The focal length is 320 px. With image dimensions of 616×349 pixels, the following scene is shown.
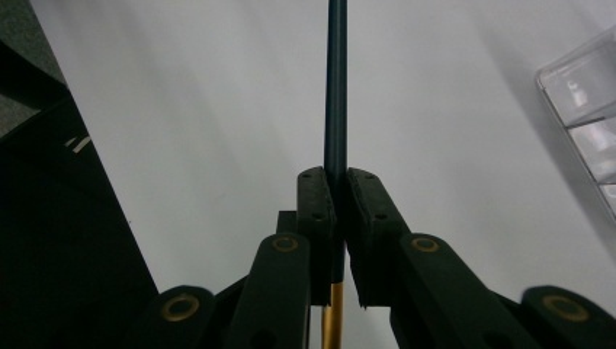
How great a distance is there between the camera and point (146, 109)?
236mm

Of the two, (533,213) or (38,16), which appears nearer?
(533,213)

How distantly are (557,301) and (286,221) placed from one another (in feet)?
0.195

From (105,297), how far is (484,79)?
344mm

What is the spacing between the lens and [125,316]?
27.2 cm

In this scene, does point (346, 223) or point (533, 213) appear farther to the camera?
point (533, 213)

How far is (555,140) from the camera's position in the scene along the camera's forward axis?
212 millimetres

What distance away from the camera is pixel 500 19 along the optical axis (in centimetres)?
21.9

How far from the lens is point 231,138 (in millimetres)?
229

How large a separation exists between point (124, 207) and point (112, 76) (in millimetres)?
100

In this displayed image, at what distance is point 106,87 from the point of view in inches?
9.41

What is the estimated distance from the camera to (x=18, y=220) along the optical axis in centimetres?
26.0

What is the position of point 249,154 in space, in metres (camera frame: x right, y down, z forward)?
(-0.042, -0.014, 0.228)

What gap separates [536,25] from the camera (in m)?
0.217

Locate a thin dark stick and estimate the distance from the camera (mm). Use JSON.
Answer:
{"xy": [336, 87], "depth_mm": 86}

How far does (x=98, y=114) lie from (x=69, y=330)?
177 millimetres

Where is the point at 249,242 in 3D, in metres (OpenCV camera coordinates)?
(-0.041, 0.048, 0.224)

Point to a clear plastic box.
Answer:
(584, 109)
